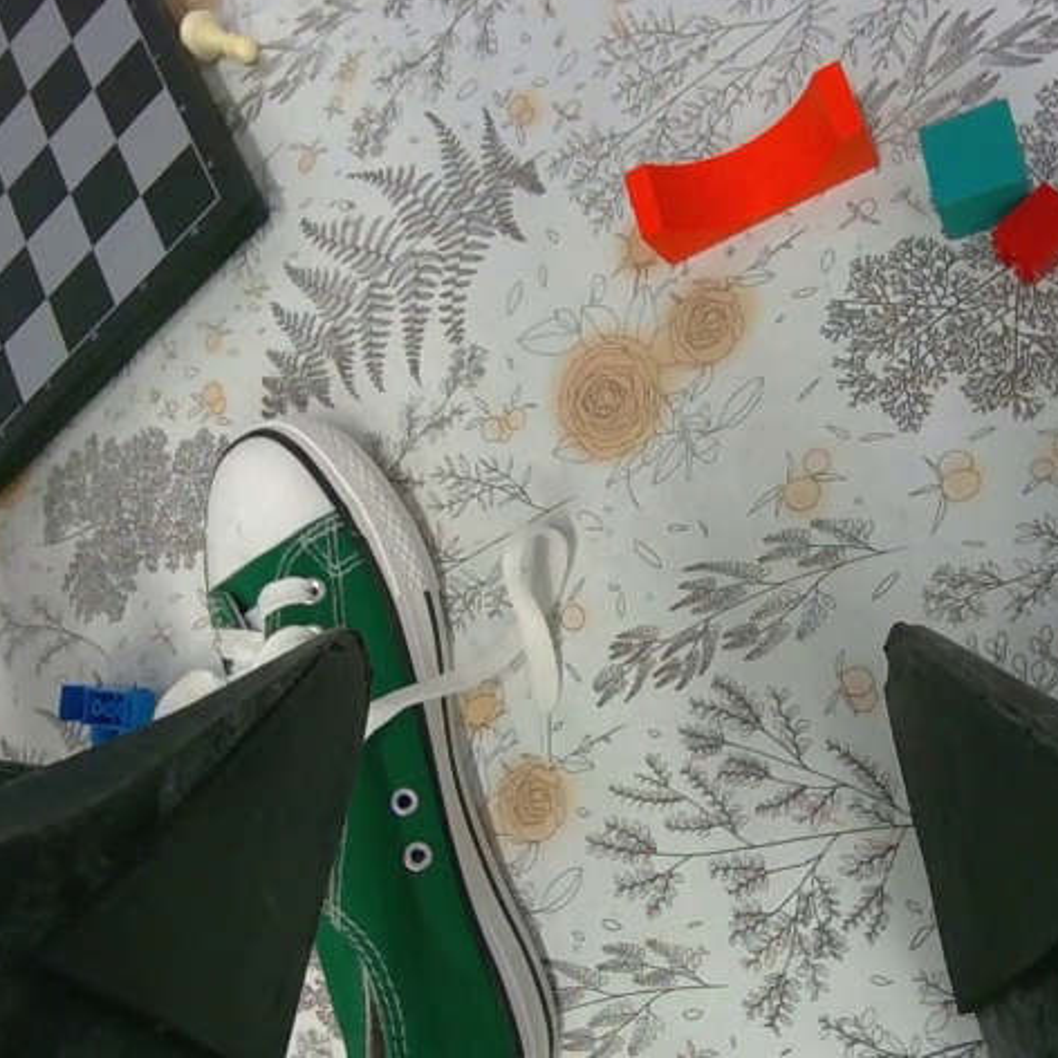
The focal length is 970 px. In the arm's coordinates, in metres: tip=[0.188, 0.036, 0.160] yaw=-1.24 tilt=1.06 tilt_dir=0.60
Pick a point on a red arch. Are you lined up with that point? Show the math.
Red arch: at (747, 162)
Going straight down, the gripper lands at: (859, 650)
Offset right in the picture ≈ -0.028 m
Offset up in the picture ≈ 0.158 m
Picture right, in the arm's axes = (cos(yaw), sin(yaw)) = (cos(-1.24), sin(-1.24)) = (0.325, -0.946)
Picture up, in the arm's axes = (-sin(yaw), cos(yaw)) = (0.946, 0.325)
Move = offset right × picture right + offset up × picture up = -0.028 × (0.325, -0.946) + 0.158 × (0.946, 0.325) = (0.140, 0.078) m
Goal = tip + move = (0.188, 0.036) + (0.140, 0.078) = (0.328, 0.114) m
Distance to move = √(0.140² + 0.078²) = 0.160 m
Lined up (within 0.02 m)? 0.160 ≥ 0.02, so no
